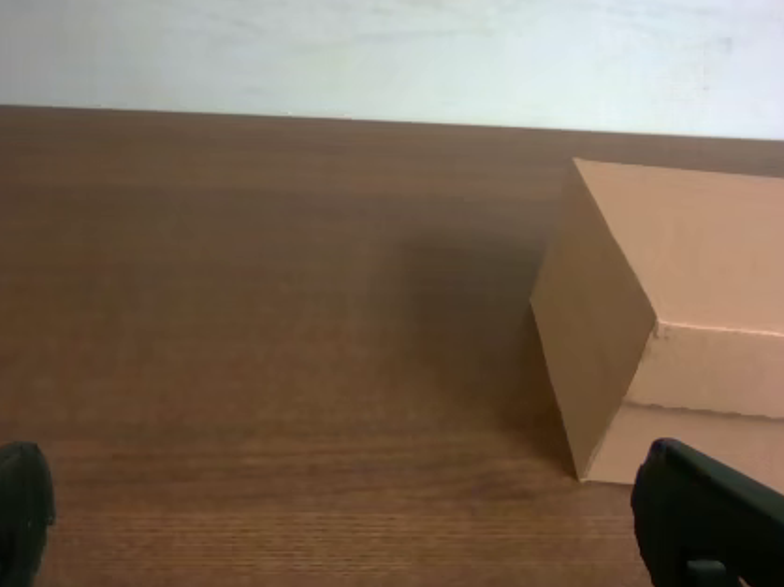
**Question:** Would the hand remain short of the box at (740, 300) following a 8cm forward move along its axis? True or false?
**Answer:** True

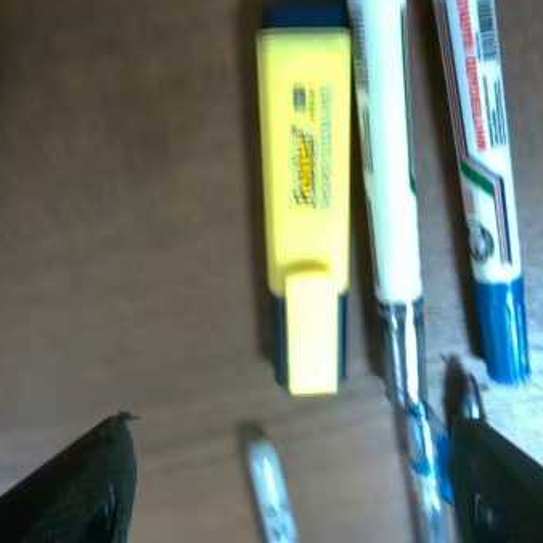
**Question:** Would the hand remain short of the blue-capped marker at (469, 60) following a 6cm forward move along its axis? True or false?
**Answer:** True

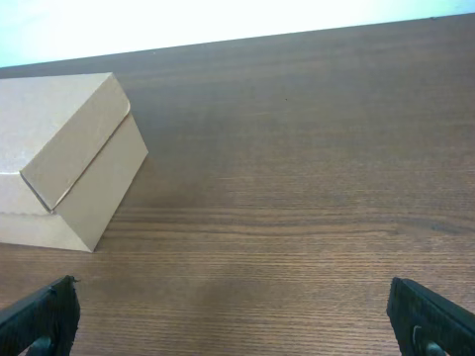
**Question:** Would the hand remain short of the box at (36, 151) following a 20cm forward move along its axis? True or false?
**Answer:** False

